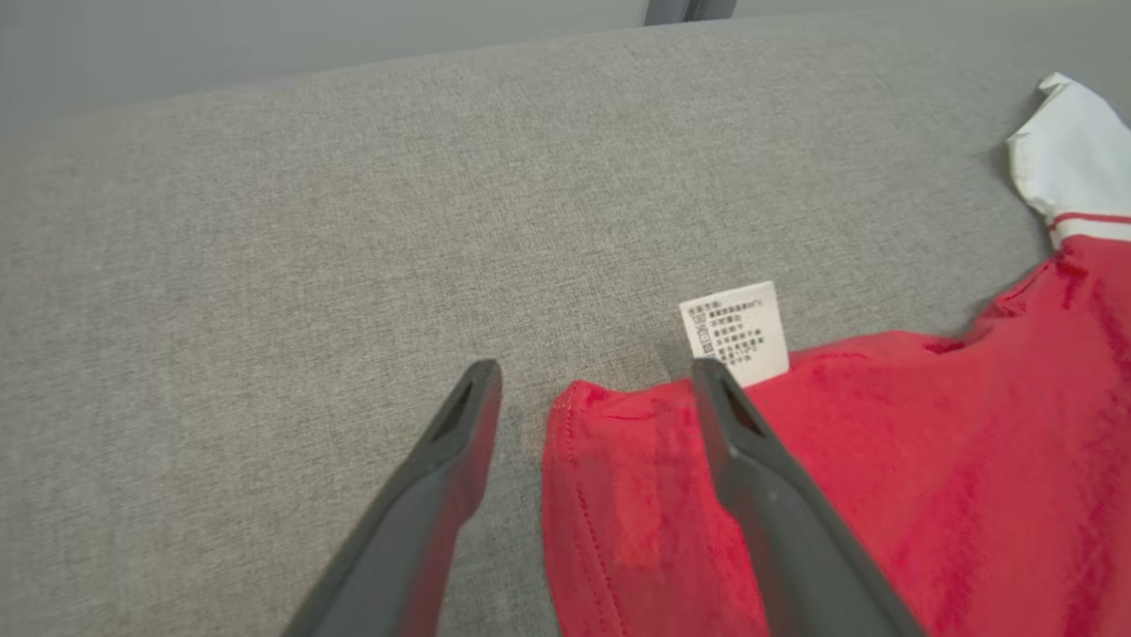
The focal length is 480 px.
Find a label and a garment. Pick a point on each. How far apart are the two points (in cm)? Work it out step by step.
Label: at (732, 323), depth ≈ 13.5 cm
Garment: at (1015, 450), depth ≈ 16.6 cm
Gap across the image ≈ 11.8 cm
Depth gap = 16.6 − 13.5 = 3.1 cm
Distance = √(gap across the image² + depth gap²) = √(11.8² + 3.1²) = 12.2 cm
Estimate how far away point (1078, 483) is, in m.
0.16
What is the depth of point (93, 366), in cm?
15.3
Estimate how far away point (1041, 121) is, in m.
0.24
